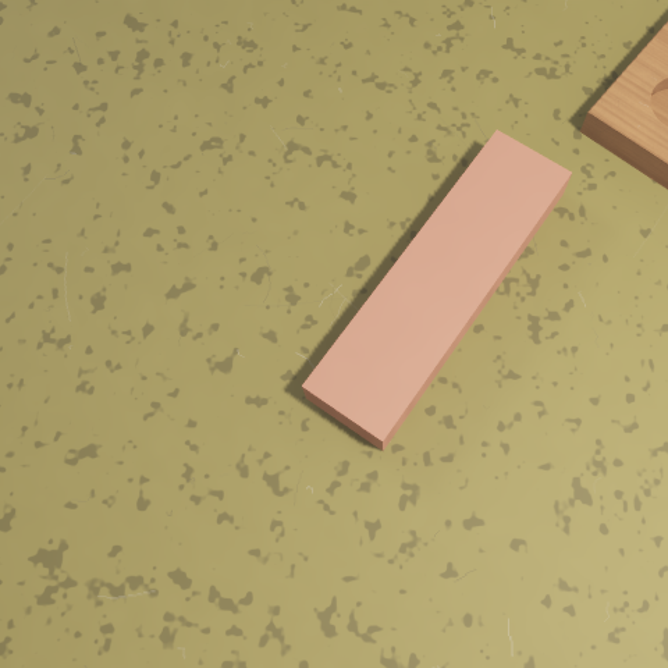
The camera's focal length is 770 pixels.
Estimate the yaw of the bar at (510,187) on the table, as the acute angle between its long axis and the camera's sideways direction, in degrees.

54

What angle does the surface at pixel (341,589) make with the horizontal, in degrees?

0

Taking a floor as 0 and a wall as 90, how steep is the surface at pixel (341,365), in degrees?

0

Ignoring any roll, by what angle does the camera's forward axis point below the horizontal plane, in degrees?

69

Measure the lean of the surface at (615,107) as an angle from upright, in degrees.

90

